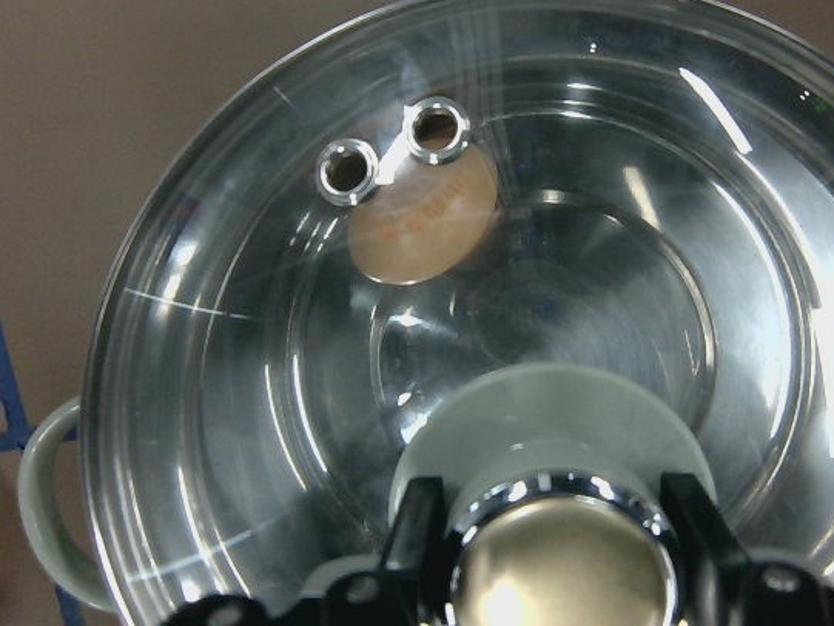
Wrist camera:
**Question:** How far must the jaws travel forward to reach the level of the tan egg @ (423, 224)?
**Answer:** 0.093 m

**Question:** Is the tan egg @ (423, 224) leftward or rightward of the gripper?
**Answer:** left

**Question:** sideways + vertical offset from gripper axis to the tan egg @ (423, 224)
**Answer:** 0.038 m left, 0.061 m up

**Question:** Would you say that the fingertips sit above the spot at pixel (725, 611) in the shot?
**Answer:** yes

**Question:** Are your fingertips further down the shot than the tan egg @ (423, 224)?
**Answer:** yes

